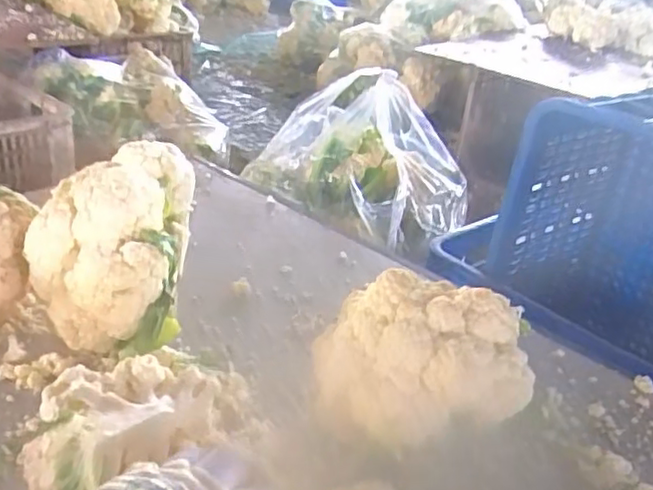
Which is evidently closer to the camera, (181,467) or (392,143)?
(181,467)

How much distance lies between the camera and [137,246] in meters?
0.544

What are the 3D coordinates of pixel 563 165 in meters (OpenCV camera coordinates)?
(0.328, -0.110, 0.904)

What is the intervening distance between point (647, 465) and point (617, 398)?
0.085 metres

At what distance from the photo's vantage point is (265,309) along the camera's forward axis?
0.694 m

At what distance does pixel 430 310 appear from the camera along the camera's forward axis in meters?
0.490

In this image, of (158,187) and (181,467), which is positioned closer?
(181,467)

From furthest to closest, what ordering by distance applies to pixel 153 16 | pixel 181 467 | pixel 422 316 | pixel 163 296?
pixel 153 16, pixel 163 296, pixel 422 316, pixel 181 467

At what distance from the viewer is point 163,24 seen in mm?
1923

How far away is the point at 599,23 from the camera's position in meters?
2.285

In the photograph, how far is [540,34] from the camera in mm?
2387

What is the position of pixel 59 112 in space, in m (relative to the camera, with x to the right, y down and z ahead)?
(-0.535, -0.265, 1.317)

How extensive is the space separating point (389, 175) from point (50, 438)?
30.99 inches

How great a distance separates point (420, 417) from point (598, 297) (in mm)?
711

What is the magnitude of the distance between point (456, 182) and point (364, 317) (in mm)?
740

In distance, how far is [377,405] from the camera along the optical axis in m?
0.479

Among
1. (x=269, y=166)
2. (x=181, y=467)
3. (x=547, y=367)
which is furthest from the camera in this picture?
(x=269, y=166)

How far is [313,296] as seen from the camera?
724mm

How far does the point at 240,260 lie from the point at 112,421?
37.4 cm

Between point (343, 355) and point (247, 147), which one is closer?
point (343, 355)

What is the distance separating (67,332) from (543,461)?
419 millimetres

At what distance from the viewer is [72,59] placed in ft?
5.160

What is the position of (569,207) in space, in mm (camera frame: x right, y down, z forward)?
(363, -56, 976)
